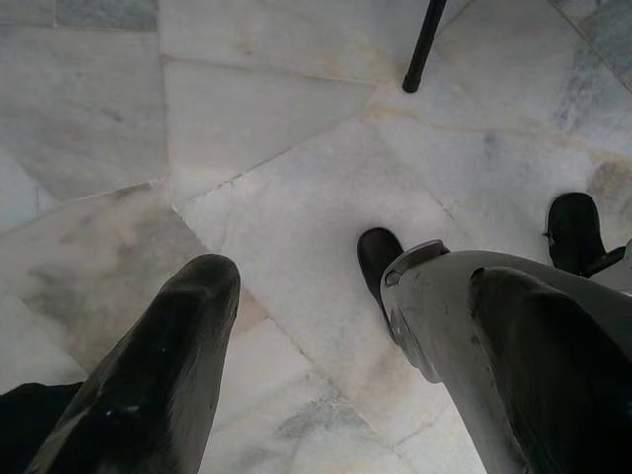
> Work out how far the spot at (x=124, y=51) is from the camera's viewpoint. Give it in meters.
0.635 m
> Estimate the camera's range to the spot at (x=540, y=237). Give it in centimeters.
63.5 cm
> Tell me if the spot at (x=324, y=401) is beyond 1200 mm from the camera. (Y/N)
N
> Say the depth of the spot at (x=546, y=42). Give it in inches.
24.0 in
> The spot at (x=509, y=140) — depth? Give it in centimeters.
62.3 cm
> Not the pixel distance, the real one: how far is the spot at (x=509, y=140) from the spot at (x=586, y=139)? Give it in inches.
4.7 in
